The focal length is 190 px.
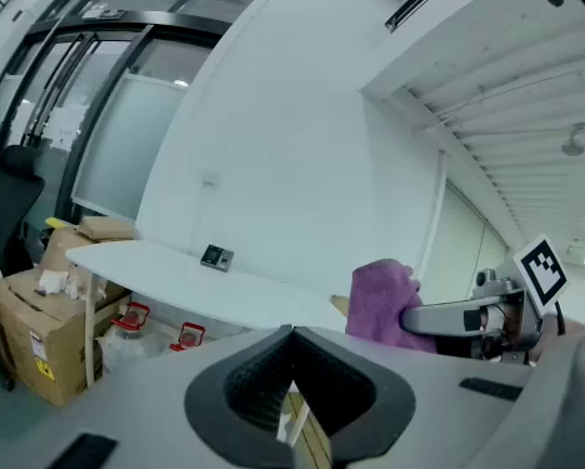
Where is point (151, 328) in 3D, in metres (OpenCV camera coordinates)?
(-0.667, 0.442, 0.710)

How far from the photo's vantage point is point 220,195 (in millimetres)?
1144

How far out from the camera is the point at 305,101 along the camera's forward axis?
1.244 m

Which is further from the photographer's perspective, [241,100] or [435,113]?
[435,113]

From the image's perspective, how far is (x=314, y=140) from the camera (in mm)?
1288

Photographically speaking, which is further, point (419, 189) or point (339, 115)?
point (419, 189)

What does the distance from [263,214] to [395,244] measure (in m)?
1.215

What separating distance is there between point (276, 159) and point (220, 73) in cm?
77.0

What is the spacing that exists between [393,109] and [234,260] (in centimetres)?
192.4

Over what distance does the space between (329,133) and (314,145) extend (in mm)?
172

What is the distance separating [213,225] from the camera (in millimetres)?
1145

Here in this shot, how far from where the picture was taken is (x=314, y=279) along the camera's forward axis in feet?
4.519

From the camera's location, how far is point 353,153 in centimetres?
138.8

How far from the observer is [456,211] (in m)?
2.114

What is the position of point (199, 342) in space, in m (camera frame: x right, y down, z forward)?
(-0.408, 0.471, 0.705)

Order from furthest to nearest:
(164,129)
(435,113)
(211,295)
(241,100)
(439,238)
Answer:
1. (439,238)
2. (435,113)
3. (164,129)
4. (241,100)
5. (211,295)

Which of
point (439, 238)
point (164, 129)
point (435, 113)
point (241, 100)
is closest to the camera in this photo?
point (241, 100)

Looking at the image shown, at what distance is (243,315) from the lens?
578mm

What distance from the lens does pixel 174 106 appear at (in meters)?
1.267

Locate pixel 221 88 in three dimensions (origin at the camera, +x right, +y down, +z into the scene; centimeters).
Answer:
(-48.1, -101.3, 107.1)

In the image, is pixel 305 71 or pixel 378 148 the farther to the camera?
pixel 378 148

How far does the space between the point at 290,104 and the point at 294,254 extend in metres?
1.088

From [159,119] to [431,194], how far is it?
8.790 ft
